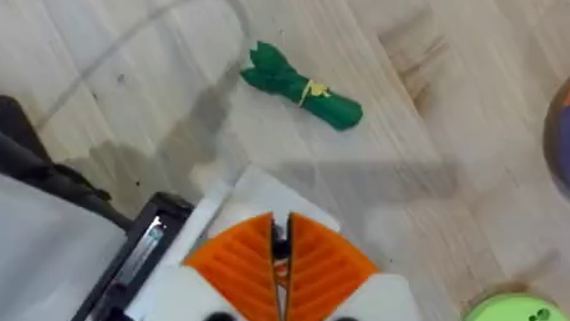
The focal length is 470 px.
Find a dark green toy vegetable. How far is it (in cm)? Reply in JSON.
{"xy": [302, 87], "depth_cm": 36.0}
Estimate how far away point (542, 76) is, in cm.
36.9
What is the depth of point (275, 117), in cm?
38.4
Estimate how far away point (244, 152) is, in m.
0.388
